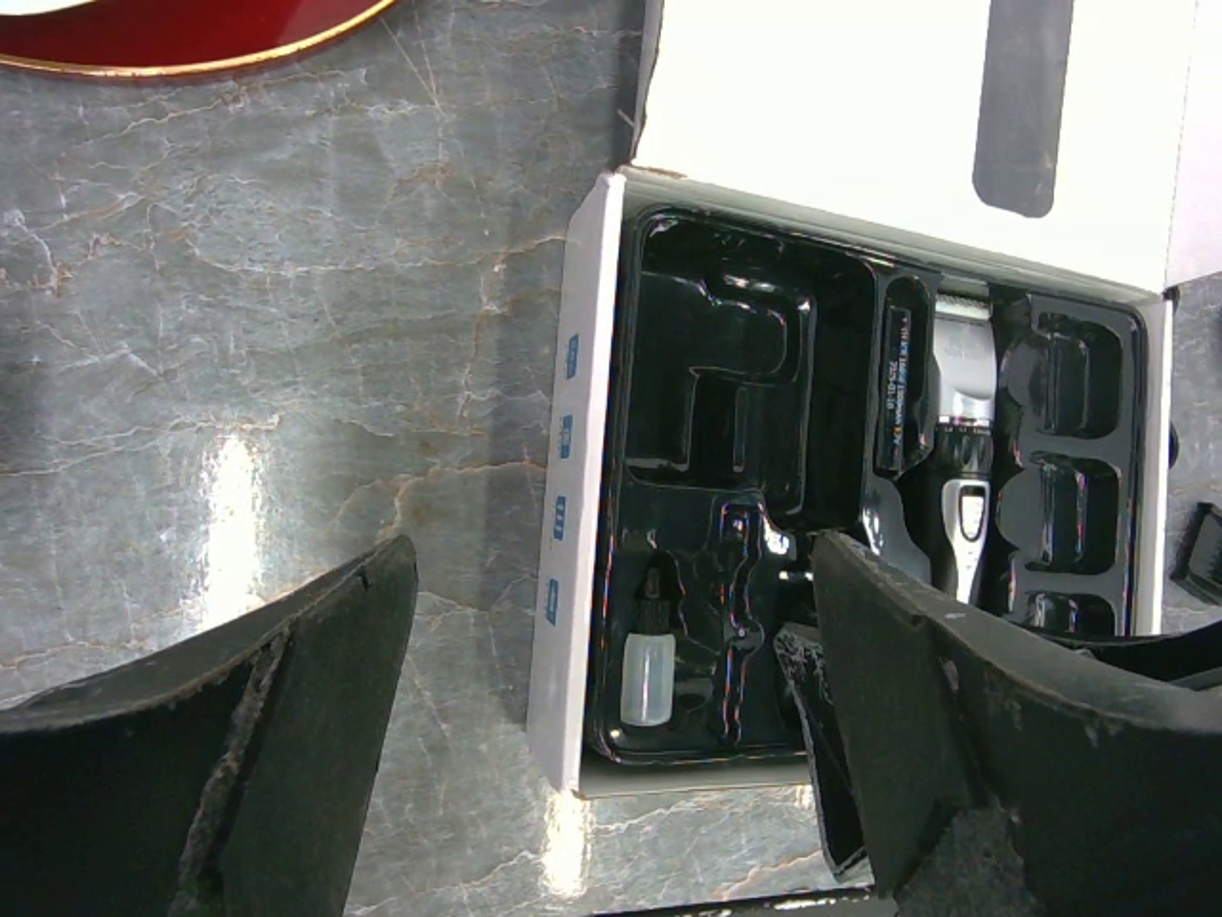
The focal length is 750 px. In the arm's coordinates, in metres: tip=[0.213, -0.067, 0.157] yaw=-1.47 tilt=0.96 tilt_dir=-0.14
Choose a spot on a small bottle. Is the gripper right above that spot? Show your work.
Small bottle: at (646, 696)
Spot straight below the gripper: (490, 524)
Offset right in the picture ≈ 0.045 m
Offset up in the picture ≈ -0.058 m
Picture right, in the arm's axes = (cos(yaw), sin(yaw)) = (cos(-1.47), sin(-1.47)) = (0.101, -0.995)
Picture up, in the arm's axes = (-sin(yaw), cos(yaw)) = (0.995, 0.101)
Move = offset right × picture right + offset up × picture up = 0.045 × (0.101, -0.995) + (-0.058) × (0.995, 0.101) = (-0.053, -0.051) m
Goal = tip + move = (0.213, -0.067) + (-0.053, -0.051) = (0.160, -0.118) m
Distance to move = √((-0.053)² + (-0.051)²) = 0.074 m
Lined up (within 0.02 m)? 0.074 ≥ 0.02, so no
